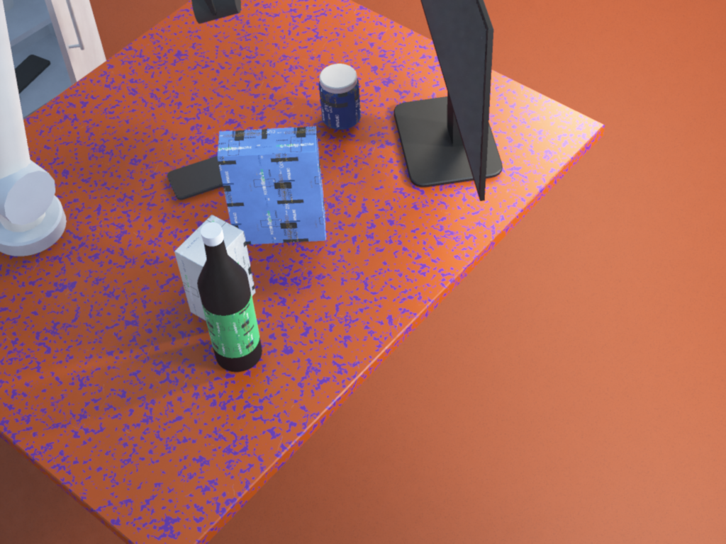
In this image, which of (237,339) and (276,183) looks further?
(276,183)

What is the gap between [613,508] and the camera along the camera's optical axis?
2.367 meters

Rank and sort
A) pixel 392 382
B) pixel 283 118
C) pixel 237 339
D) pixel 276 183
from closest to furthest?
1. pixel 237 339
2. pixel 276 183
3. pixel 283 118
4. pixel 392 382

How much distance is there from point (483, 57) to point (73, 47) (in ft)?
4.492

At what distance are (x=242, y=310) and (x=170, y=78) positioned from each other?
73.8 cm

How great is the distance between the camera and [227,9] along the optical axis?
212.6 centimetres

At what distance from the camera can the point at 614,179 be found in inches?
115.62

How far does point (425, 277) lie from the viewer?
6.420 ft

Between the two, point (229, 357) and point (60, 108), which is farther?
point (60, 108)

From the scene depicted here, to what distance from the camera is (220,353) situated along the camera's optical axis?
182.4cm

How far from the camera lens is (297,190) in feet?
6.286

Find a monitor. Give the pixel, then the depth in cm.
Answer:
(466, 103), 186.1 cm

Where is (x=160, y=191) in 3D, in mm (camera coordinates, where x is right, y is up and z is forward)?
(-367, 146, 2110)

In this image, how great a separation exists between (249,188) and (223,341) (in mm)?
273

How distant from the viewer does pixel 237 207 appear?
194.5 centimetres

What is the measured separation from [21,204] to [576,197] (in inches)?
57.65

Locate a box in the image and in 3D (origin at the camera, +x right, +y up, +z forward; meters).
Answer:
[273,184], at (-0.147, 0.143, 1.904)

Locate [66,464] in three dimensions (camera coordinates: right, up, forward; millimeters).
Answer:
(-449, -291, 1761)

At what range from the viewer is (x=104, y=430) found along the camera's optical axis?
5.893ft
